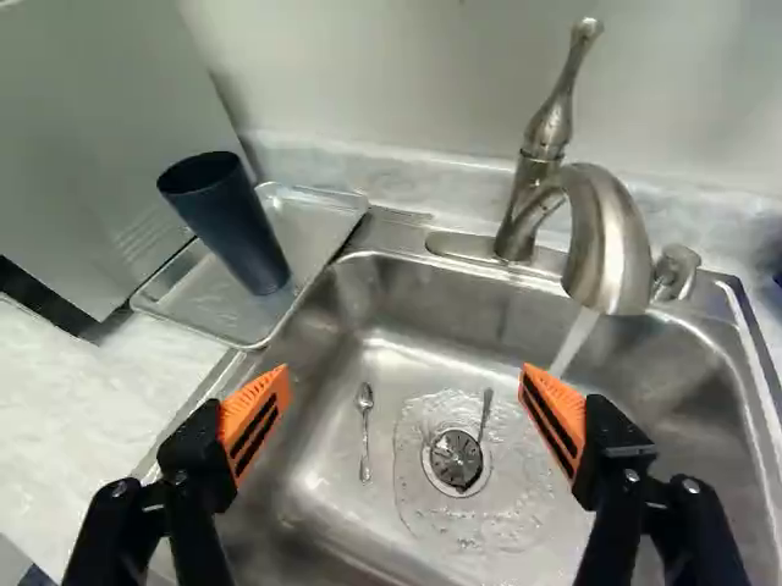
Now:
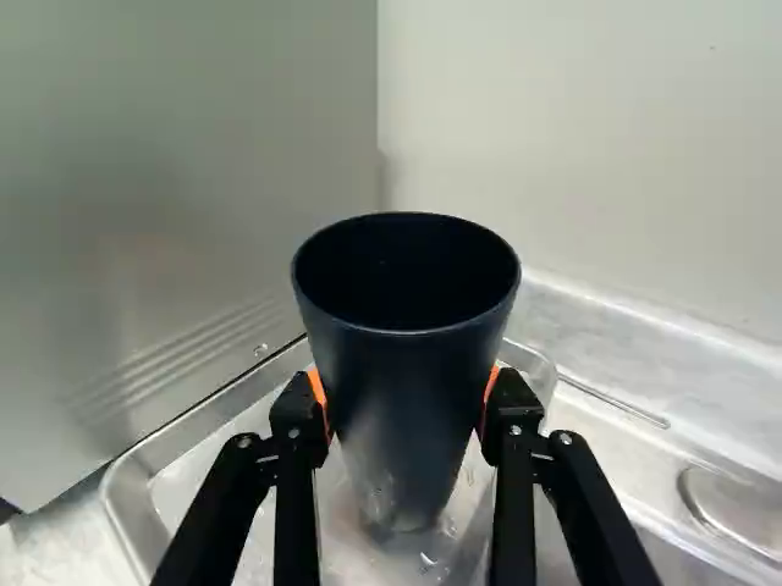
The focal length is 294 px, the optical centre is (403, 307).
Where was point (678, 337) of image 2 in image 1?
[419, 163]
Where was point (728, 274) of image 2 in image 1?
[430, 118]
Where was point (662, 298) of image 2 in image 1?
[411, 142]
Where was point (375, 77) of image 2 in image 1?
[185, 28]
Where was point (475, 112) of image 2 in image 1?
[267, 33]
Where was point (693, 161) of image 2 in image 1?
[387, 51]
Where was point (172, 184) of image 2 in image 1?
[97, 139]
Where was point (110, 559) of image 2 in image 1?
[152, 332]
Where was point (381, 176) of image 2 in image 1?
[228, 91]
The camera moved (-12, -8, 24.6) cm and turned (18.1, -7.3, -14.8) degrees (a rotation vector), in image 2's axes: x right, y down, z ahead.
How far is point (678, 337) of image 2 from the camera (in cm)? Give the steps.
Same point in image 1: (419, 163)
Lens distortion: small
Without the rotation = (419, 163) rotated by (-18.1, 7.3, 14.8) degrees = (476, 276)
Shift in x = 476 − 678 = -202 px
Pixels from centre = 476 − 403 = 73 px
Depth = (focal length × move right − pixels from centre × move ahead) / shift = (294 × (-12) − 73 × 24.6) / (-202) = (-3528 − 1795.8) / (-202) = -5323.8 / (-202) = 26.4 cm
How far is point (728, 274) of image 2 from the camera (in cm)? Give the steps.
Same point in image 1: (430, 118)
Lens distortion: too large to triangulate
Estimated depth ≈ 23.7 cm
